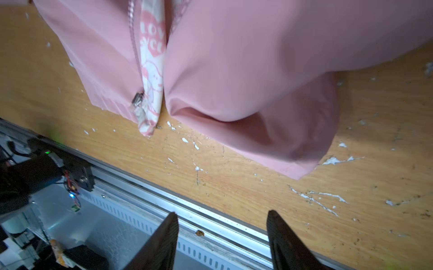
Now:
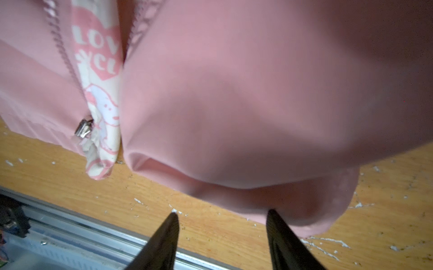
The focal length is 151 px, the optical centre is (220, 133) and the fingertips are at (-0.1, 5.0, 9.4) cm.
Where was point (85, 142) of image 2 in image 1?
[137, 110]
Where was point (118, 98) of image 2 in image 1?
[162, 70]
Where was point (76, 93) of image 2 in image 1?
[135, 73]
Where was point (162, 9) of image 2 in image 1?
[188, 5]
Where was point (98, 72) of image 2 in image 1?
[151, 51]
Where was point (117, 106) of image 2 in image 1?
[161, 76]
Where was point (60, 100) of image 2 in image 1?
[123, 80]
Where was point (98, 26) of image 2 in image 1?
[154, 21]
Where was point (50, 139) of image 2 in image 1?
[114, 110]
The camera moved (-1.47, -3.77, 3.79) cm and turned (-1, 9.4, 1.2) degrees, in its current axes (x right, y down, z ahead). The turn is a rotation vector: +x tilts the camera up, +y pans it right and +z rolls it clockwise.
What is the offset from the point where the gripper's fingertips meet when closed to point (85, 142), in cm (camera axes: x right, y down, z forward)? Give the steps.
In image 1: (137, 110)
Lens distortion: small
Corrected for the turn = (137, 110) rotated by (1, -9.4, -1.2) degrees = (100, 107)
Parallax in y = 107 − 142 = -35 px
Pixels from centre = 107 − 133 = -26 px
Depth = (focal length × move down − pixels from centre × move ahead) ÷ parallax = (151 × (-3.77) − (-26) × 3.79) ÷ (-35) = (-569.27 − (-98.54)) ÷ (-35) = -470.73 ÷ (-35) = 13.4 cm
Right of the camera = (x − centre x) × depth ÷ focal length = (85 − 220) × 13.4 ÷ 151 = -12.0 cm
Down from the camera = (y − centre y) × depth ÷ focal length = (142 − 133) × 13.4 ÷ 151 = 0.8 cm
From the fingertips = (right, down, depth) − fingertips = (-12.0, 0.8, 13.4) − (-0.1, 5.0, 9.4) = (-11.9, -4.2, 4.0) cm
If I closed now, would that point be between the fingertips? no
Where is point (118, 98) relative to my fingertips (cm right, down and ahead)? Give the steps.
In image 1: (162, 70)
Lens distortion: small, but non-square pixels can throw off triangulation
Depth by eye ≈ 9.8 cm
Right of the camera = (x − centre x) × depth ÷ focal length = (118 − 220) × 9.8 ÷ 151 = -6.6 cm
Down from the camera = (y − centre y) × depth ÷ focal length = (98 − 133) × 9.8 ÷ 151 = -2.3 cm
From the fingertips = (right, down, depth) − fingertips = (-6.6, -2.3, 9.8) − (-0.1, 5.0, 9.4) = (-6.5, -7.3, 0.4) cm
If I closed now, would that point be between the fingertips? no
